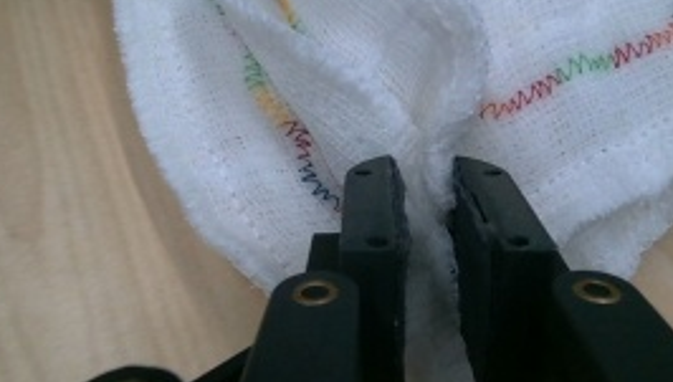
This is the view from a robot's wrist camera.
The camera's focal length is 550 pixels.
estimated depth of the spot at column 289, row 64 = 11.3 cm
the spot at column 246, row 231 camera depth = 10.0 cm
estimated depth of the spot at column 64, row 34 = 14.1 cm
